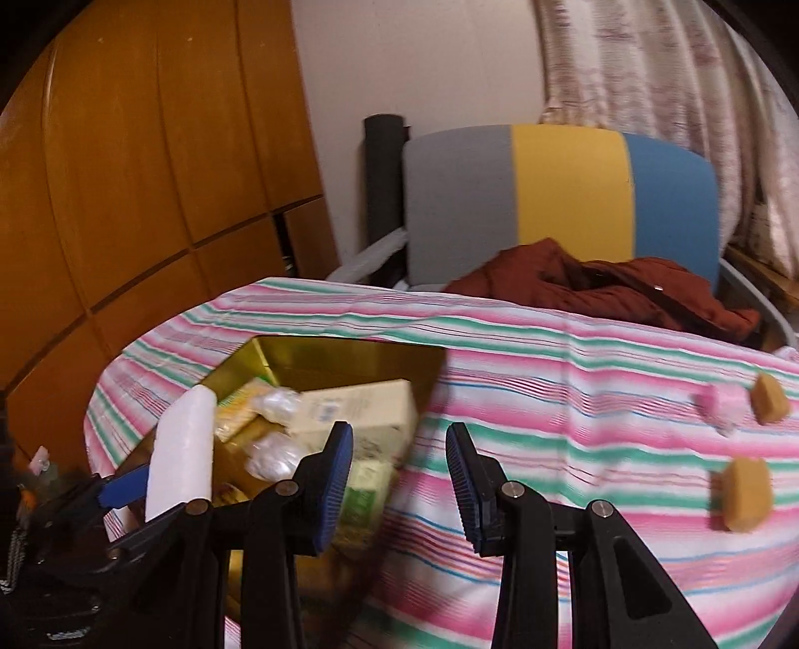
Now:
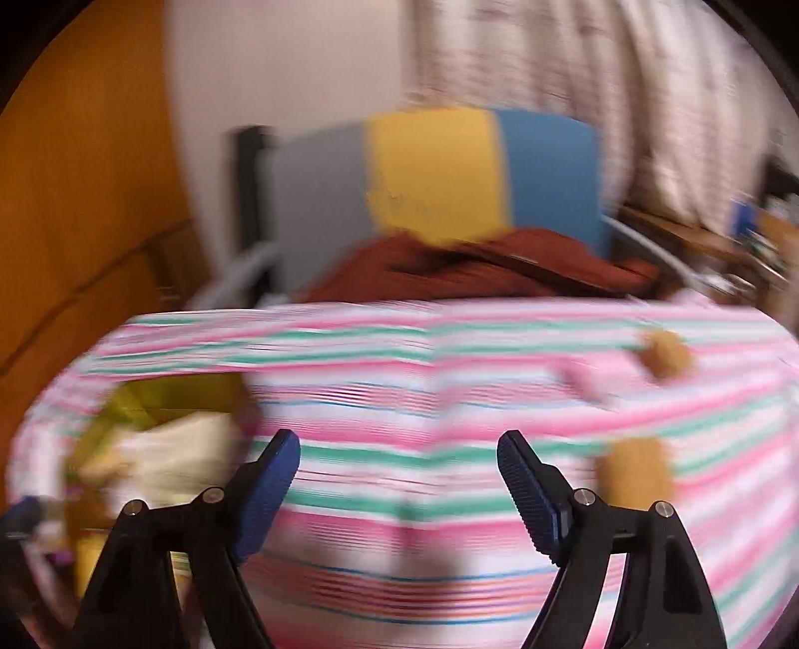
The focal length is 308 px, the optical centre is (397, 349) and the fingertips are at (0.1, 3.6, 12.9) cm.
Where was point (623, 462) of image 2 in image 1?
[735, 481]
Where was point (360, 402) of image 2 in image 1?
[527, 394]
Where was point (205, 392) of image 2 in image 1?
[358, 360]
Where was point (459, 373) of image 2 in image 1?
[614, 383]
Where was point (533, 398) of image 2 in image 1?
[673, 414]
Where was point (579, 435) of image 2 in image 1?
[706, 453]
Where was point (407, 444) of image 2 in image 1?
[572, 437]
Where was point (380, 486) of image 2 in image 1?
[552, 472]
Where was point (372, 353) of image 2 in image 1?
[538, 351]
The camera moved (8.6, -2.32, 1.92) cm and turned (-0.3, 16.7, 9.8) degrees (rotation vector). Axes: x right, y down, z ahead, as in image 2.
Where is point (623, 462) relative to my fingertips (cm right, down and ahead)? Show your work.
Same point in image 1: (735, 481)
Lens distortion: too large to triangulate
Depth by eye ~ 18.6 cm
Right of the camera ~ 18.3 cm
Down from the camera ~ 9.1 cm
Offset = (right, down, depth) - fingertips = (18.3, 9.1, 18.6) - (0.1, 3.6, 12.9) = (18.2, 5.5, 5.7) cm
Is that point where the fingertips would close? no
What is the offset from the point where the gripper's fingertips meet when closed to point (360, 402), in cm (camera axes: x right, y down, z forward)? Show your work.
Same point in image 1: (527, 394)
Lens distortion: too large to triangulate
Depth by eye ~ 28.3 cm
Right of the camera = (x - centre x) * depth / focal length = (360 - 397) * 28.3 / 308 = -3.4 cm
Down from the camera = (y - centre y) * depth / focal length = (402 - 349) * 28.3 / 308 = 4.9 cm
Offset = (right, down, depth) - fingertips = (-3.4, 4.9, 28.3) - (0.1, 3.6, 12.9) = (-3.5, 1.3, 15.4) cm
Is that point where the fingertips would close? no
